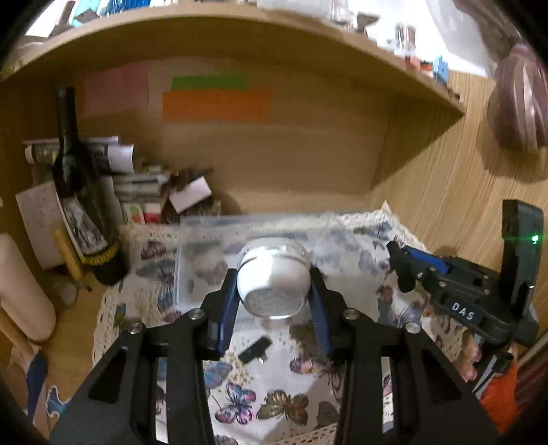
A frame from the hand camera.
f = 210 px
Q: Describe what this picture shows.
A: A black gripper is in front of a pale box on a butterfly-patterned cloth, with a dark bottle to the left, a curved wooden shelf above and another black device held by a hand on the right.
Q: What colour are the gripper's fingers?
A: Black
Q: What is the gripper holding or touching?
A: It is holding a rounded white object between its fingers.
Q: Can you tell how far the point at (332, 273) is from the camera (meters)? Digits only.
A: 0.35
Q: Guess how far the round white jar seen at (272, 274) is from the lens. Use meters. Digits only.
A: 0.10
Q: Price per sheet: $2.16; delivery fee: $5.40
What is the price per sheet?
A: The price per sheet is $2.16.
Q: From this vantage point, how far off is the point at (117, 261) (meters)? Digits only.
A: 0.25
